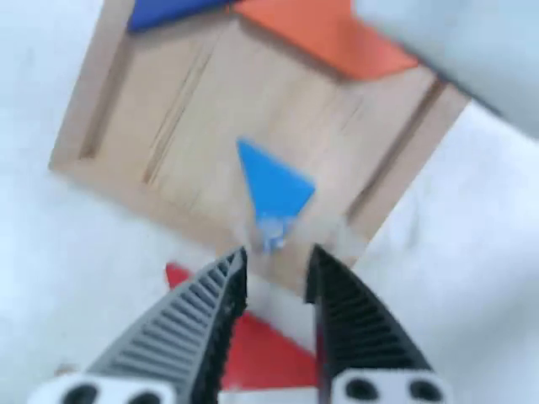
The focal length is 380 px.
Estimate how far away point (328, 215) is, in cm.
15.2
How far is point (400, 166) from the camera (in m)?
0.143
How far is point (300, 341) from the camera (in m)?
0.178
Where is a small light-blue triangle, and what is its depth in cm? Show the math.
Pixel: (274, 184)
Endpoints: (249, 197), (310, 182)
Size in pixels = √((310 - 249)² + (197 - 182)²) = 63 px
Real size ≈ 2.5 cm
Distance from the camera = focal length · real size / size in pixels = 380 · 2.5 / 63 = 15.1 cm
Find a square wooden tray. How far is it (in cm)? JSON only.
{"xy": [88, 126], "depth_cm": 15.0}
